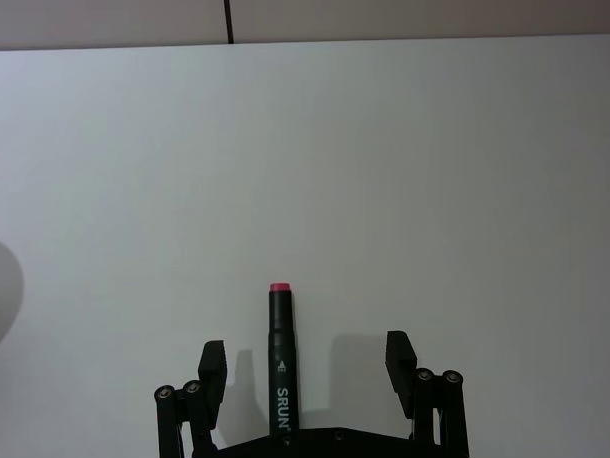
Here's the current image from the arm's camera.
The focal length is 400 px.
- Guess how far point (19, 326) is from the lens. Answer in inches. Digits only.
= 8.6
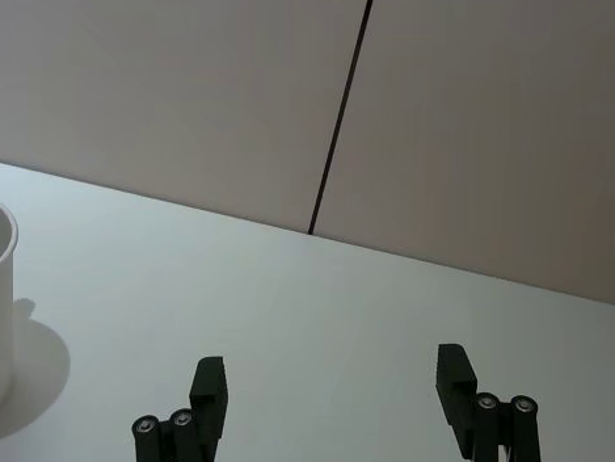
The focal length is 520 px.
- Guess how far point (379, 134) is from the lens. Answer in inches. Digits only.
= 15.8
